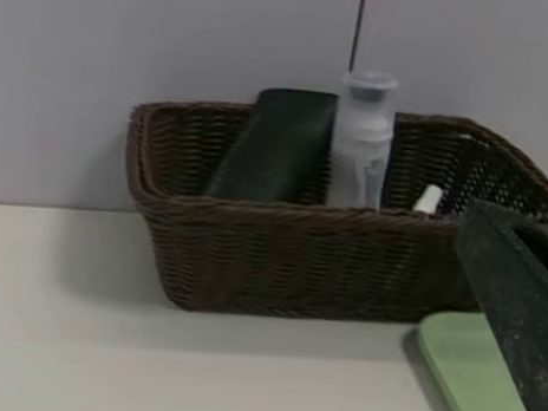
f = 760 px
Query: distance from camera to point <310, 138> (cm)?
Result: 59.7 centimeters
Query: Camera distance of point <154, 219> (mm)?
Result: 488 millimeters
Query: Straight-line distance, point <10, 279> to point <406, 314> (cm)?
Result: 29.2 centimeters
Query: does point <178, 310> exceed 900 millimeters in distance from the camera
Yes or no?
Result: no
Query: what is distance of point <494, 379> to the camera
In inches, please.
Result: 20.5 inches
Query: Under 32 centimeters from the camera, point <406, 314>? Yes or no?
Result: no
